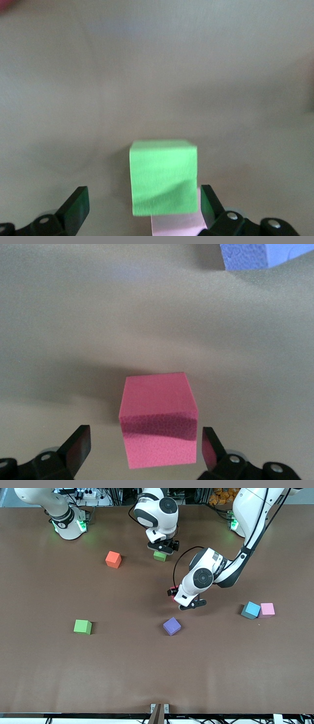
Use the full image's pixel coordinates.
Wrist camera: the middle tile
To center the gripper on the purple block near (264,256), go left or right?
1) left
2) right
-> 2
